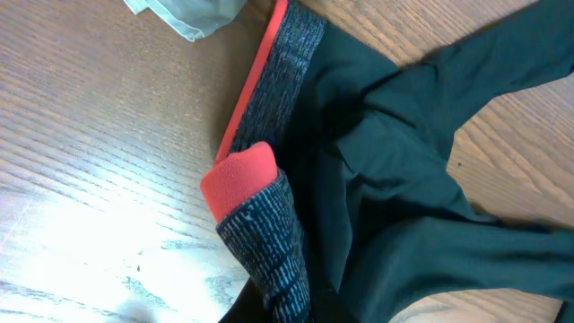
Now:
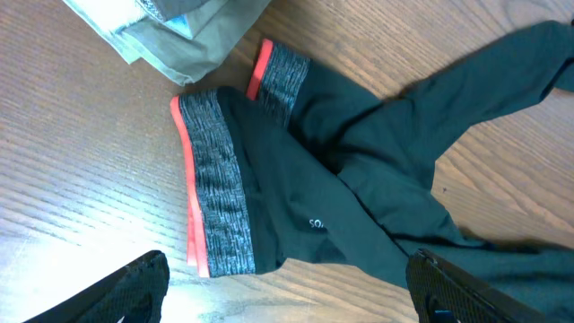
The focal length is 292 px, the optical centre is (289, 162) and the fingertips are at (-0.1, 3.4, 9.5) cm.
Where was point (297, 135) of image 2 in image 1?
[309, 103]
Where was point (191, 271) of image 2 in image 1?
[199, 235]
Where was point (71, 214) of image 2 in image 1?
[77, 172]
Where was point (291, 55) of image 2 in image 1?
[307, 14]
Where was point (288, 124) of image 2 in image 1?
[299, 90]
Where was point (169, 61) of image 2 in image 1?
[178, 12]
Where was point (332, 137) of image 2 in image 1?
[346, 106]
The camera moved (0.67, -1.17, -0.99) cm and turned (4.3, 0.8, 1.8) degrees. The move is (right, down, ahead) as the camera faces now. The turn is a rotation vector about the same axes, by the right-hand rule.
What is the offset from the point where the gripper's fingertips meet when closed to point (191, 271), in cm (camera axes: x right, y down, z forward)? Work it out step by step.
Match in image 1: (199, 235)
Lens distortion: small
Corrected for the turn = (199, 235) rotated by (-4.3, -0.8, -1.8) degrees = (195, 262)
Disparity in y = 262 − 271 = -9 px, too small to triangulate
Depth ≈ 25.1 cm
Right of the camera ≈ -8.5 cm
Down from the camera ≈ 9.5 cm
From the fingertips = (right, down, depth) − fingertips = (-8.5, 9.5, 25.1) − (-0.1, 3.4, 9.5) = (-8.4, 6.1, 15.6) cm
If I closed now, would that point be between the fingertips? no
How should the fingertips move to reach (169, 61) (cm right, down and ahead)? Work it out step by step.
Match in image 1: (178, 12)
Lens distortion: small
Corrected for the turn = (178, 12) rotated by (-4.3, -0.8, -1.8) degrees = (173, 41)
Disparity in y = 41 − 61 = -20 px
Pixels from centre = 41 − 162 = -121 px
Depth = (focal length × move down − pixels from centre × move ahead) / disparity = (292 × (-1.17) − (-121) × (-0.99)) / (-20) = (-341.64 − 119.79) / (-20) = -461.43 / (-20) = 23.1 cm
Right of the camera = (x − centre x) × depth / focal length = (169 − 289) × 23.1 / 292 = -9.5 cm
Down from the camera = (y − centre y) × depth / focal length = (61 − 162) × 23.1 / 292 = -8.0 cm
From the fingertips = (right, down, depth) − fingertips = (-9.5, -8.0, 23.1) − (-0.1, 3.4, 9.5) = (-9.4, -11.4, 13.6) cm
If I closed now, would that point be between the fingertips? no
